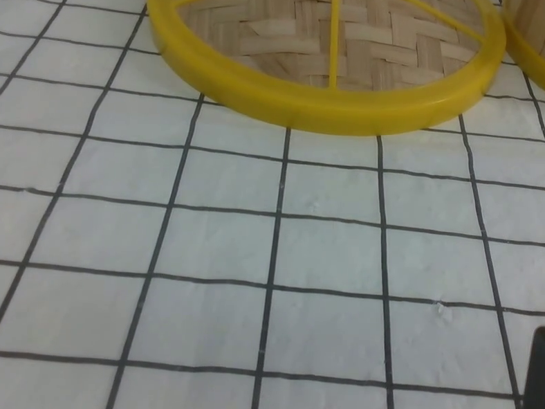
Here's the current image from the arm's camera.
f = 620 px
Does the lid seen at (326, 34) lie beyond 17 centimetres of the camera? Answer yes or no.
Yes.
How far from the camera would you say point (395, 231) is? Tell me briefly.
Roughly 27.9 centimetres.
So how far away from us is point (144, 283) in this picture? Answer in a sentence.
I'd say 25.1 centimetres.
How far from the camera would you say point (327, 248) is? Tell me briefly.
26.9 centimetres or so.
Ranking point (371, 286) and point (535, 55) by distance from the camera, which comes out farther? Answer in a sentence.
It's point (535, 55).
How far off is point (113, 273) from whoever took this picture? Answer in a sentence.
The depth is 25.4 centimetres.
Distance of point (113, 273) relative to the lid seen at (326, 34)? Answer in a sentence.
It comes to 17.7 centimetres.
